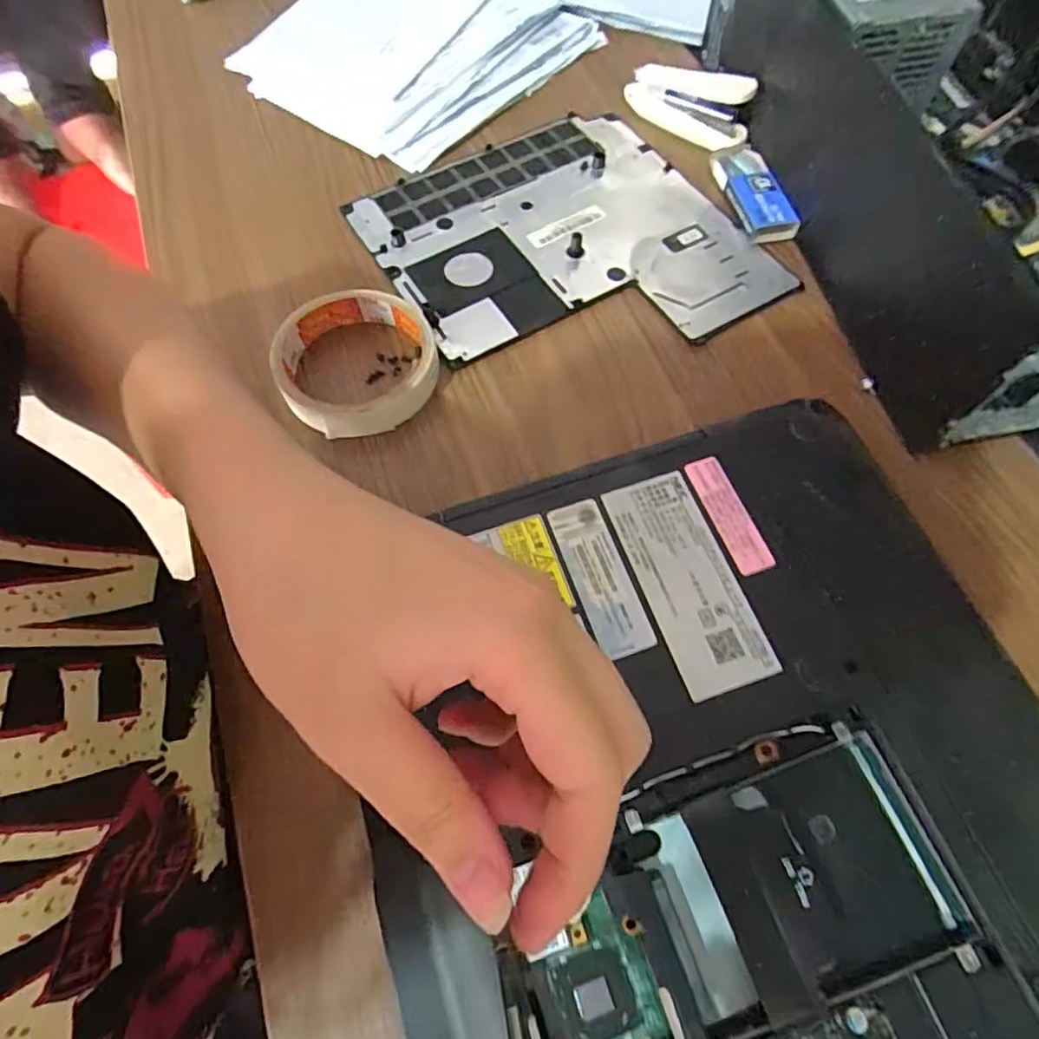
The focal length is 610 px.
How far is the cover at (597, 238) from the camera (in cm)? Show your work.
Edge pixels: (343, 209), (797, 289)
True size across the view ≈ 29.4 cm
Size in pixels = √((797 - 343)² + (289 - 209)²) = 461 px
Distance = focal length · true size / size in pixels = 610 · 29.4 / 461 = 38.9 cm
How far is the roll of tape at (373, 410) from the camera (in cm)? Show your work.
Edge pixels: (269, 364), (440, 364)
True size across the view ≈ 9.6 cm
Size in pixels = 440 - 269 = 171 px
Distance = focal length · true size / size in pixels = 610 · 9.6 / 171 = 34.2 cm
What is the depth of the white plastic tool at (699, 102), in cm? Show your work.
Edge pixels: (626, 85), (752, 101)
True size across the view ≈ 8.8 cm
Size in pixels = √((752 - 626)² + (101 - 85)²) = 127 px
Distance = focal length · true size / size in pixels = 610 · 8.8 / 127 = 42.3 cm
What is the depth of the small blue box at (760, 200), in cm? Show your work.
Edge pixels: (726, 149), (783, 241)
True size across the view ≈ 7.1 cm
Size in pixels = √((783 - 726)² + (241 - 149)²) = 108 px
Distance = focal length · true size / size in pixels = 610 · 7.1 / 108 = 40.1 cm
